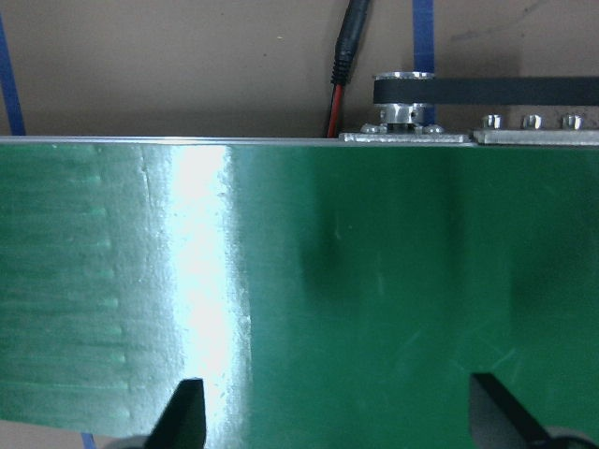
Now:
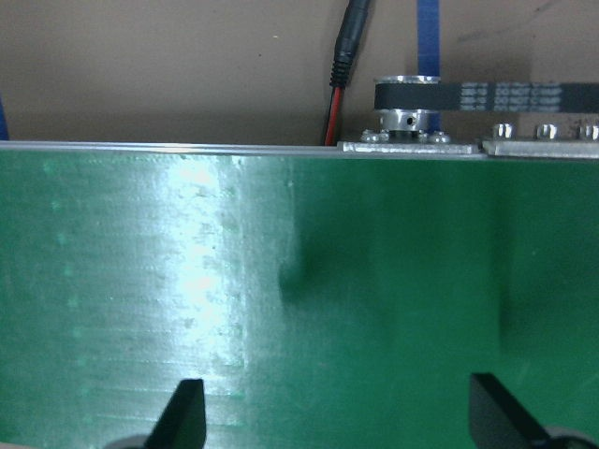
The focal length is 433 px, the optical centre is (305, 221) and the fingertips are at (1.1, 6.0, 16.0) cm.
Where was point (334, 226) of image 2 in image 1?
[338, 211]
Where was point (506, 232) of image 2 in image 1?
[498, 216]
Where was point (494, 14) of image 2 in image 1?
[485, 14]
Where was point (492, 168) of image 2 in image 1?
[482, 155]
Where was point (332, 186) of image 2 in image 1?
[335, 173]
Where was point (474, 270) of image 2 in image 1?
[471, 254]
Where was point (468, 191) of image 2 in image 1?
[460, 177]
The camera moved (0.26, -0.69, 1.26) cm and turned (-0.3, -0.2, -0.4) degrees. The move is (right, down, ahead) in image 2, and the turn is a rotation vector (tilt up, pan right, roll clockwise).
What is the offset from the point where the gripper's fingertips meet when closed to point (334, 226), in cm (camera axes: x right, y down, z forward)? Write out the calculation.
Same point in image 1: (338, 211)
Lens distortion: small
Corrected for the turn = (338, 211) rotated by (0.3, 0.2, 0.4) degrees = (340, 209)
Disparity in y = 209 - 226 = -17 px
Pixels from centre = 209 - 221 = -12 px
Depth = (focal length * move down - pixels from centre * move ahead) / disparity = (433 * (-0.69) - (-12) * 1.26) / (-17) = (-298.77 - (-15.12)) / (-17) = -283.65 / (-17) = 16.7 cm
Right of the camera = (x - centre x) * depth / focal length = (334 - 305) * 16.7 / 433 = 1.1 cm
Down from the camera = (y - centre y) * depth / focal length = (226 - 221) * 16.7 / 433 = 0.2 cm
From the fingertips = (right, down, depth) - fingertips = (1.1, 0.2, 16.7) - (1.1, 6.0, 16.0) = (0.0, -5.8, 0.7) cm
Between the fingers? no
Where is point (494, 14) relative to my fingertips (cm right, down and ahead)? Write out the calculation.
Same point in image 1: (485, 14)
Lens distortion: small
Corrected for the turn = (485, 14) rotated by (0.3, 0.2, 0.4) degrees = (489, 12)
Disparity in x = 489 - 494 = -5 px, too small to triangulate
Depth by eye ~ 19.8 cm
Right of the camera = (x - centre x) * depth / focal length = (494 - 305) * 19.8 / 433 = 8.6 cm
Down from the camera = (y - centre y) * depth / focal length = (14 - 221) * 19.8 / 433 = -9.5 cm
From the fingertips = (right, down, depth) - fingertips = (8.6, -9.5, 19.8) - (1.1, 6.0, 16.0) = (7.5, -15.5, 3.8) cm
Between the fingers? no
